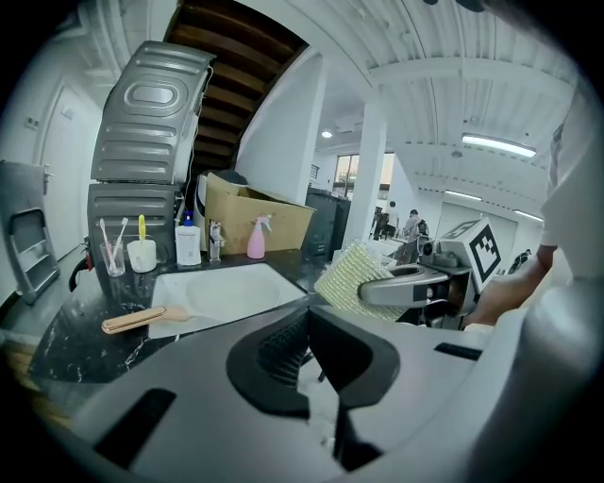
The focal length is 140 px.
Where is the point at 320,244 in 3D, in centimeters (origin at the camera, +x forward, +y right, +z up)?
(160.3, 19.4, -6.5)

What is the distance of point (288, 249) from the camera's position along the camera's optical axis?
0.883 meters

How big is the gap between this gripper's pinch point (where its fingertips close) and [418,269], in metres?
0.155

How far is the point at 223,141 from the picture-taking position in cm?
170.8

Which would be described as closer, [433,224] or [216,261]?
[216,261]

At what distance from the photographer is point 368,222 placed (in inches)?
62.53

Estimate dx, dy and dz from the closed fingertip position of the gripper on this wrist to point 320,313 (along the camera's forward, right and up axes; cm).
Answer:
(-1.8, 0.4, 0.2)

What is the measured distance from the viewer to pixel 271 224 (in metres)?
0.727

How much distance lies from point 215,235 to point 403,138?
3.498 meters

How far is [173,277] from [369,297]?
600mm

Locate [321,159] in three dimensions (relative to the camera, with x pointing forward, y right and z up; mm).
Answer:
(4405, 605, 2659)

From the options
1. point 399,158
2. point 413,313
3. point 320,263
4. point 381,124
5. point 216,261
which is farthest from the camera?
point 399,158

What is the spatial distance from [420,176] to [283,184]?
16.524 ft

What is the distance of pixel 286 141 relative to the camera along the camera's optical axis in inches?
46.26

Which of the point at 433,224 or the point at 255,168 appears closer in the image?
the point at 255,168

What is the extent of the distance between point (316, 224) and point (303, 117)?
1013 millimetres

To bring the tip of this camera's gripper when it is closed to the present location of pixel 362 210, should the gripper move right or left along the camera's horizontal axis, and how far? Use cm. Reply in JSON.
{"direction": "right", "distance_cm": 68.4}

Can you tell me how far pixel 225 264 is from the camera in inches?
21.07

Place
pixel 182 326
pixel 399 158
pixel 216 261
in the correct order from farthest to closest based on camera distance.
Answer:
1. pixel 399 158
2. pixel 216 261
3. pixel 182 326

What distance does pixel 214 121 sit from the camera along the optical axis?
1341 millimetres

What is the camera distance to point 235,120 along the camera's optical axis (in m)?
1.466

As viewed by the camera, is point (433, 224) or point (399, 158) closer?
point (399, 158)

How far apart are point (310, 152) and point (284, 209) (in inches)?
25.57

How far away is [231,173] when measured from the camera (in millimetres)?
1302

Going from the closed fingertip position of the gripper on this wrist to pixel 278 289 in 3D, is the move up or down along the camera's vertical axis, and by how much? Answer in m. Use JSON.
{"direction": "down", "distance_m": 0.122}

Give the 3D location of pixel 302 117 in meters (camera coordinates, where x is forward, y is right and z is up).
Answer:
(1.014, -0.007, 1.054)

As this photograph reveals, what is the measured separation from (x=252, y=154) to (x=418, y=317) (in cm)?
220.3
